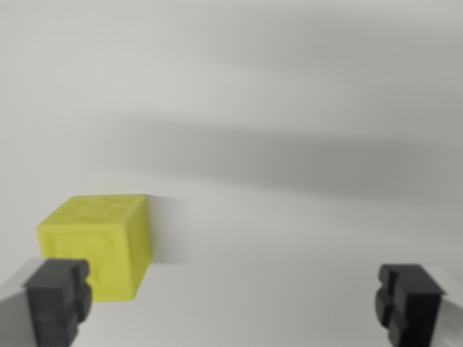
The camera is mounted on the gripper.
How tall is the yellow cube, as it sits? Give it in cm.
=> approximately 5.2 cm
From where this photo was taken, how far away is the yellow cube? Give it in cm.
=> approximately 21.9 cm
